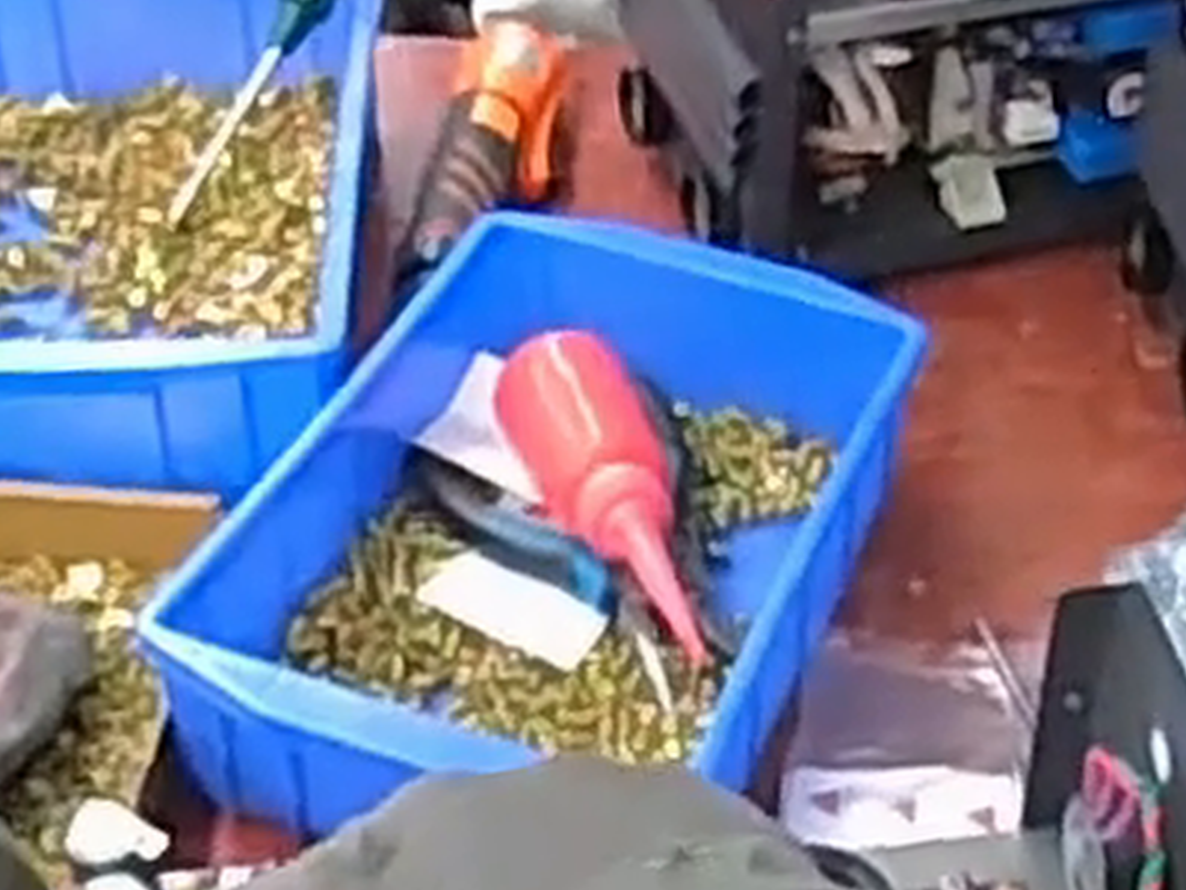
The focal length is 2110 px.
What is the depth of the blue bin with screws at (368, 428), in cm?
71.3
